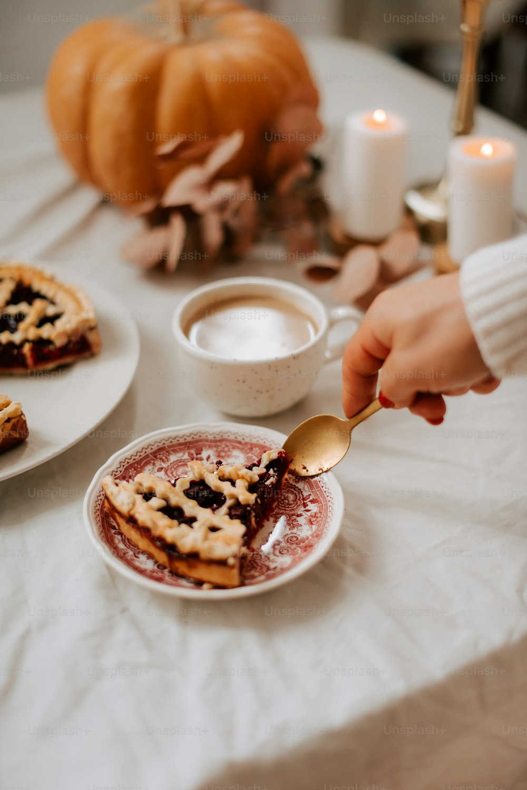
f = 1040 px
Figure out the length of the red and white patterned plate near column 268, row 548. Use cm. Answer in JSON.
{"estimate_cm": 15.4}
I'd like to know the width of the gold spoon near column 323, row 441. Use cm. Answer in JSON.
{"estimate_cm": 3.3}
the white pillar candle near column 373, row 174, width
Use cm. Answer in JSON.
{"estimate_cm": 5.3}
